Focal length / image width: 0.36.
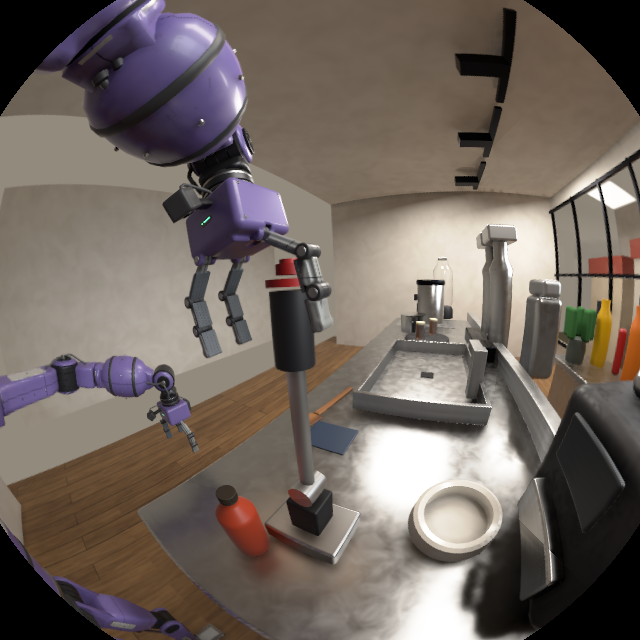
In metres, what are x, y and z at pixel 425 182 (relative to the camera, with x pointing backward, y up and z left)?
(-3.347, 2.512, -1.928)

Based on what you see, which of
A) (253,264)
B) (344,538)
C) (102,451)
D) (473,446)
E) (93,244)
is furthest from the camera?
(253,264)

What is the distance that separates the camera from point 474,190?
3271 mm

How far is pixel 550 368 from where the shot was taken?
829 millimetres

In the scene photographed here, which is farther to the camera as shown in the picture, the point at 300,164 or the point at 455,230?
the point at 455,230

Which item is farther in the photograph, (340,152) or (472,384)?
(340,152)

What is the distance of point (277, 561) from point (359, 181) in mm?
4522

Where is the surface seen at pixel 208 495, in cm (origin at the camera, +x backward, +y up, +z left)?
(-46.4, -50.3, 32.0)

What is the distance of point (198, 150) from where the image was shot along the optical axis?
0.441ft

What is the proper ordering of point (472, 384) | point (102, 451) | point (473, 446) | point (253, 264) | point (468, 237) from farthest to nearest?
point (253, 264)
point (468, 237)
point (102, 451)
point (472, 384)
point (473, 446)

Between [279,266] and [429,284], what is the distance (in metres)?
2.680

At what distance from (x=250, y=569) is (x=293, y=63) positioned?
263.9 centimetres

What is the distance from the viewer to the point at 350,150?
249.4 centimetres

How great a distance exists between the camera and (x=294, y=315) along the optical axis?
10.58 inches

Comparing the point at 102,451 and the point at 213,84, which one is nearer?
the point at 213,84

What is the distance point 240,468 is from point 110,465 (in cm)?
207.3

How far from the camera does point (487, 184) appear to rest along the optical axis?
2.870m

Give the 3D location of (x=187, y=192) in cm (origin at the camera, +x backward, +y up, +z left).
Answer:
(-14.3, 10.3, 10.7)

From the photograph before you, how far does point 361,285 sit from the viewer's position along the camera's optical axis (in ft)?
16.024

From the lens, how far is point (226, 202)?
175mm

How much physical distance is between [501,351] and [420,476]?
1091 millimetres

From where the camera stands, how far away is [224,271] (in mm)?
4531

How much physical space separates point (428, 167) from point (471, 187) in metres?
1.252
